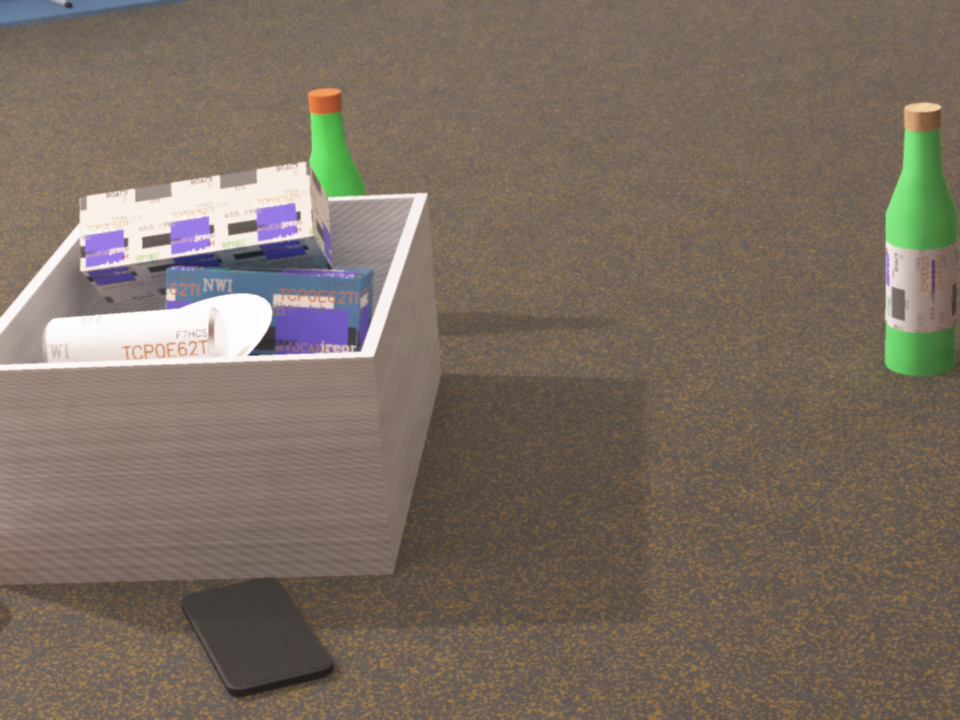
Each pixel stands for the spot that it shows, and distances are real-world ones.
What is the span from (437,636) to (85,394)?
30.6 centimetres

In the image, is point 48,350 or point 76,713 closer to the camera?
point 76,713

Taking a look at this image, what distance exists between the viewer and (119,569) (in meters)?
1.539

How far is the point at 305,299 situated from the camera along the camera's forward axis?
67.43 inches

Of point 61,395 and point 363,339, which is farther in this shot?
point 363,339

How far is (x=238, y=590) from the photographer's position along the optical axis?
59.00 inches

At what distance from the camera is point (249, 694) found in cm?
137.1

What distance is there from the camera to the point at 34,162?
106.11 inches

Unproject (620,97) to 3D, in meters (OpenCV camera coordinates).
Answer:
(0.189, -0.353, 2.813)

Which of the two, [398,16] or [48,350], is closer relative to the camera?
[48,350]

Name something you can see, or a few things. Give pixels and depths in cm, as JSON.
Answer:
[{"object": "phone", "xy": [256, 637], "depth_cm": 143.0}, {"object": "box", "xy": [204, 228], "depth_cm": 173.3}]

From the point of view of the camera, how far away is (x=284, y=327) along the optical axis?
5.632ft

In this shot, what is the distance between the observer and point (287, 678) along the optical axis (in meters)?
1.378

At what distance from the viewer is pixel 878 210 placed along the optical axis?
226.8 cm

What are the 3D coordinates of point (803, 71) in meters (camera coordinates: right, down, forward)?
(0.445, -0.397, 2.883)

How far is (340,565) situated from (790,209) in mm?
939

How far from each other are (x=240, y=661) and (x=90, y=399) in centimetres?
22.9

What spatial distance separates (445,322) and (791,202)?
49.7cm
